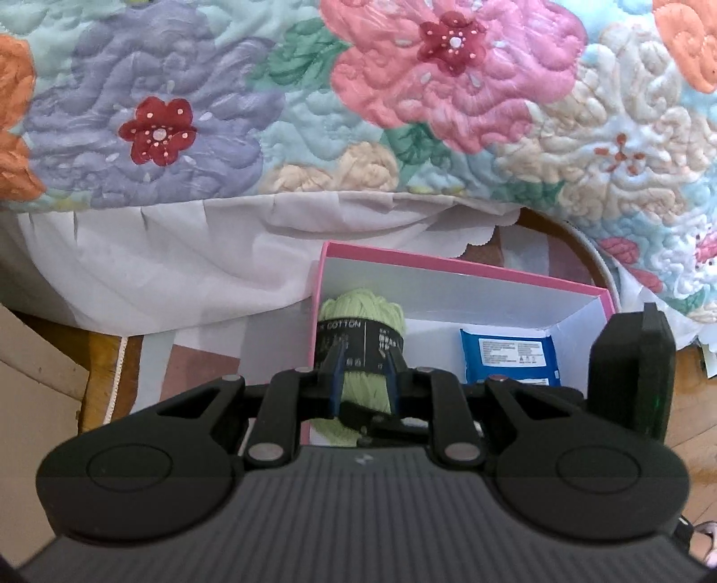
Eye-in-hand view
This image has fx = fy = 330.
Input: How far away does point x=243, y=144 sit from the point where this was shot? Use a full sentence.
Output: From the viewpoint of this photo, point x=243, y=144 is 19.5 cm away.
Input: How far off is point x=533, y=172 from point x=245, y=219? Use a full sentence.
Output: Going straight from point x=245, y=219 to point x=533, y=172 covers 21.6 cm.
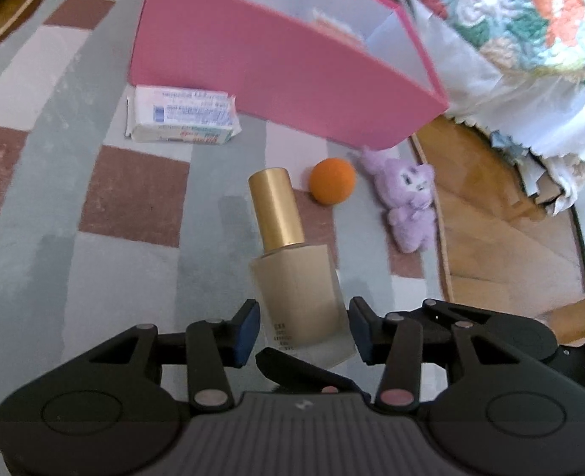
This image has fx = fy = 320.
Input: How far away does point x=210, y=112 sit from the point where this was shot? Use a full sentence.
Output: From the viewpoint of this photo, point x=210, y=112 is 23.2 cm away.
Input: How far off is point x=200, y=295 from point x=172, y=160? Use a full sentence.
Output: Going straight from point x=172, y=160 to point x=200, y=295 covers 10.4 cm.
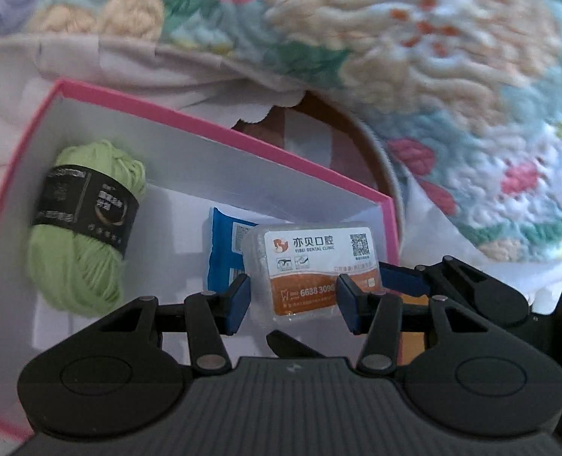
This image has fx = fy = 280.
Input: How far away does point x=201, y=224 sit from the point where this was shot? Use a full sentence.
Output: From the viewpoint of this photo, point x=201, y=224 is 25.7 cm away.
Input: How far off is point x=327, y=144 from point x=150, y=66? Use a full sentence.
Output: Going straight from point x=150, y=66 to point x=327, y=144 covers 18.2 cm.
